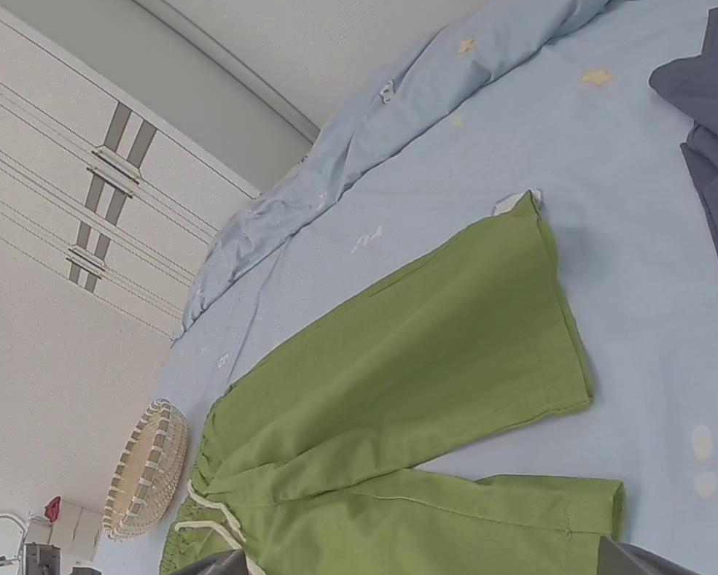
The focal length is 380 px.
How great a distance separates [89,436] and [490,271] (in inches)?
122.64

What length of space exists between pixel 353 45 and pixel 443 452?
1667mm

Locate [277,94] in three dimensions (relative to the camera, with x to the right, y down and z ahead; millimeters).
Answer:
(-382, -884, 1687)

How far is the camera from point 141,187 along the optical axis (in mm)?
1541

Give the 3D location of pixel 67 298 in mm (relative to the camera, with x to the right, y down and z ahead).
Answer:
(-1902, -13, 2187)

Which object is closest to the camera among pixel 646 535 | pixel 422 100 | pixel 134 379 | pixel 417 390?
pixel 646 535

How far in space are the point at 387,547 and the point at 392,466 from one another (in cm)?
5.8

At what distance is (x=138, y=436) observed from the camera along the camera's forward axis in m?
0.70

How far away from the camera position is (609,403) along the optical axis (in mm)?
159

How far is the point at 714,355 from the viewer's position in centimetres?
13.0

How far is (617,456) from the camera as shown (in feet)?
0.46

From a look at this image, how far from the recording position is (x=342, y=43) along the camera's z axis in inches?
57.95

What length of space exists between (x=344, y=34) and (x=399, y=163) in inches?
47.33

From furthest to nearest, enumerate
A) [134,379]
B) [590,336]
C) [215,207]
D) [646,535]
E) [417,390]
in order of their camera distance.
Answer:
[134,379] > [215,207] > [417,390] > [590,336] > [646,535]

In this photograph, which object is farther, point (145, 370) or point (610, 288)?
point (145, 370)

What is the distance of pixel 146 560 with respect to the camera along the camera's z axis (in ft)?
1.70

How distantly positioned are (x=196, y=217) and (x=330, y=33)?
937mm

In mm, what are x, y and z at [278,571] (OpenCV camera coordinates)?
(-70, 213, 238)

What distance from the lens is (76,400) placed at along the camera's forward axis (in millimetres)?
2241

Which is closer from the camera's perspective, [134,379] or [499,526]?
[499,526]

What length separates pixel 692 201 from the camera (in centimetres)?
18.5

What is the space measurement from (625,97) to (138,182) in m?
1.72

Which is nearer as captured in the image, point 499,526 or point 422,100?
point 499,526
